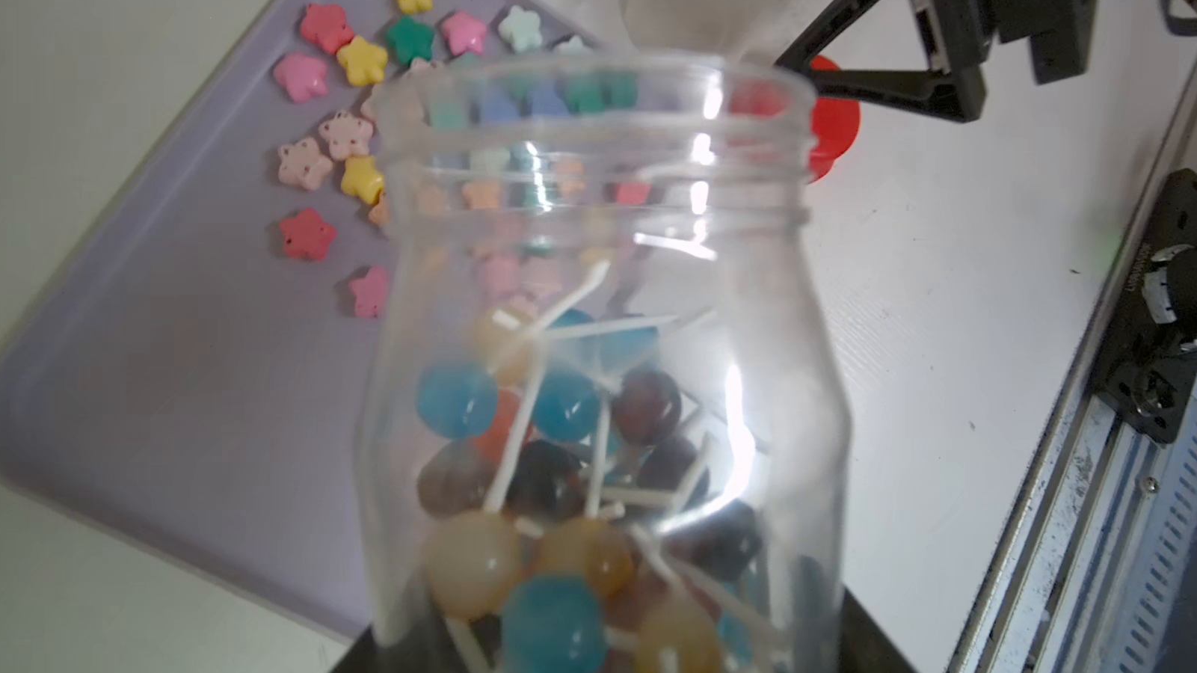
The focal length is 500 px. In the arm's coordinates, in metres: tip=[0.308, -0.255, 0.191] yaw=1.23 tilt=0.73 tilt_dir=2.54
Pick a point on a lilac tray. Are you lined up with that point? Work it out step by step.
Lilac tray: at (167, 407)
Where the gripper would land if it went straight down: (554, 494)
Offset right in the picture ≈ -0.174 m
Offset up in the picture ≈ 0.039 m
Picture right, in the arm's axes = (cos(yaw), sin(yaw)) = (cos(1.23), sin(1.23)) = (0.334, 0.942)
Picture up, in the arm's axes = (-sin(yaw), cos(yaw)) = (-0.942, 0.334)
Move = offset right × picture right + offset up × picture up = -0.174 × (0.334, 0.942) + 0.039 × (-0.942, 0.334) = (-0.095, -0.151) m
New position = tip + move = (0.308, -0.255) + (-0.095, -0.151) = (0.213, -0.406) m
Distance to move = √((-0.095)² + (-0.151)²) = 0.178 m
Lined up (within 0.02 m)? 0.178 ≥ 0.02, so no
